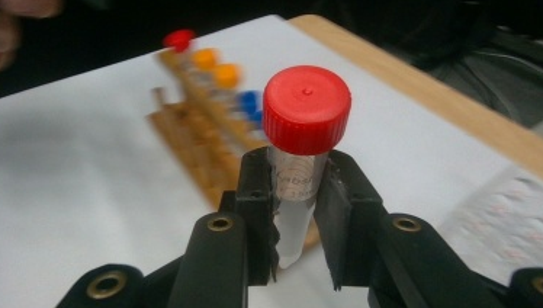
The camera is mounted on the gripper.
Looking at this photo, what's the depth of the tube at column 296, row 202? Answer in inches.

Approximately 3.5 in.

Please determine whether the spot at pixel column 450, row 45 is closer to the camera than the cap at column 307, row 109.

No.

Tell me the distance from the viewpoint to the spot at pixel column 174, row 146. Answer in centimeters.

Approximately 34.3 cm.

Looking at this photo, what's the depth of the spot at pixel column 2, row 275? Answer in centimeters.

Approximately 25.6 cm.

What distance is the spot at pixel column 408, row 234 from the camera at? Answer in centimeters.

Approximately 6.7 cm.

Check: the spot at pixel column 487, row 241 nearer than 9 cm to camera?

No.

